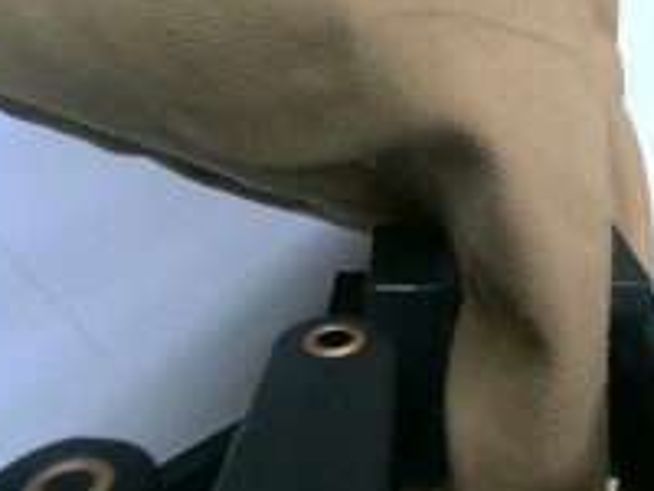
Input: How far does the camera sit from the spot at column 426, row 4 (centimeters)? Digits only.
Output: 8.1
Input: How far back from the lens is the tan garment at column 403, row 83 (centimeters)? Digits only.
Output: 7.9
Input: Does the spot at column 53, row 351 sit beyond the 8.4 cm mark from the camera? Return a boolean.
Output: true
Input: Estimate the distance between the camera and the spot at column 295, row 342. In centimeters, please. Digits only.
Output: 8.1
Input: Can you tell me which is farther away, the spot at column 488, row 312 or the spot at column 269, row 243?
Output: spot at column 269, row 243
